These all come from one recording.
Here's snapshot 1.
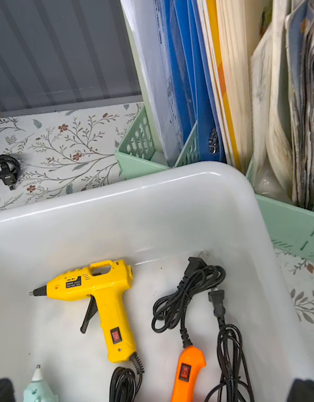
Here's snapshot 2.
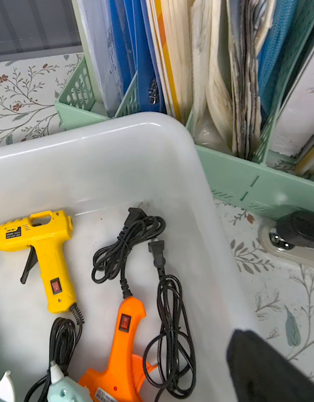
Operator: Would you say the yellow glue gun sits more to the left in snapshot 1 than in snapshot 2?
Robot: no
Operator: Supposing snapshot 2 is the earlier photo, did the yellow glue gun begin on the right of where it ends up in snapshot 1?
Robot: no
